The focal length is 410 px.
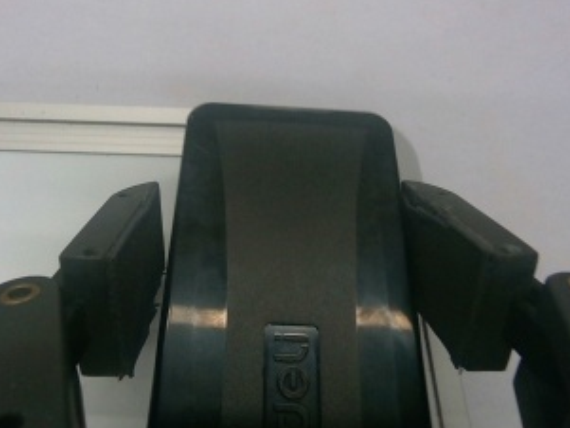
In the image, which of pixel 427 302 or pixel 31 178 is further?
pixel 31 178

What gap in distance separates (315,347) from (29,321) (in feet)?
0.15

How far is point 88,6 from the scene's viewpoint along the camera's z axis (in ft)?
0.52

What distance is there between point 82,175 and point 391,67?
122 mm

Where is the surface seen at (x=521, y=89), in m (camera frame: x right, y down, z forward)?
(0.092, -0.049, 0.169)

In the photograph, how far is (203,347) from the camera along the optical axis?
2.83 inches

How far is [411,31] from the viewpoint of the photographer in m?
0.18

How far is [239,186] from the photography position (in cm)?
8.8

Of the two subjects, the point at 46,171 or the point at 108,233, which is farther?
the point at 46,171

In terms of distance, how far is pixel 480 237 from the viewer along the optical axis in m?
0.07

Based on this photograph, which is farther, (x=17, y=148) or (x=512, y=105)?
(x=512, y=105)

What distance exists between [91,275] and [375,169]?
6.2 centimetres

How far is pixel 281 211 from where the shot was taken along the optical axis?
0.09 metres

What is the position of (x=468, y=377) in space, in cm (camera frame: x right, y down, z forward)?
(4.8, 4.4, 11.3)

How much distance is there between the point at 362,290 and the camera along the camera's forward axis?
80mm

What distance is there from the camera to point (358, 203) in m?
0.09

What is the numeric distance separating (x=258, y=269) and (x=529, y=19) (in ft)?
0.61
